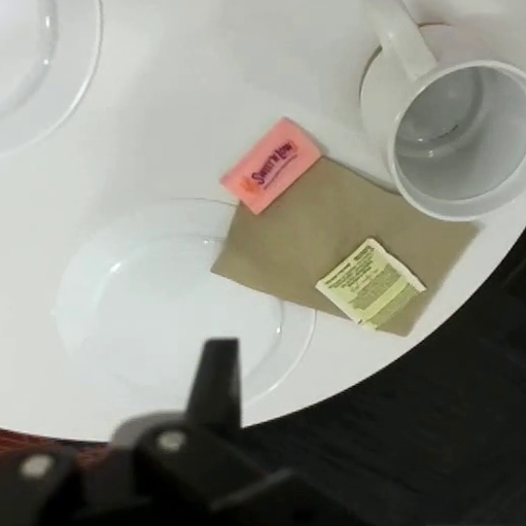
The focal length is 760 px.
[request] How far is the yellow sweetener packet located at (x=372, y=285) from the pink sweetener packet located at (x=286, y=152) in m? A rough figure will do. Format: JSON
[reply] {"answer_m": 0.12}
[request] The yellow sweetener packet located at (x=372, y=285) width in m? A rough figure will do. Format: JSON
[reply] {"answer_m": 0.06}
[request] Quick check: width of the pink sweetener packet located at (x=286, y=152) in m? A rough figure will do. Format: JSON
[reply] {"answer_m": 0.03}
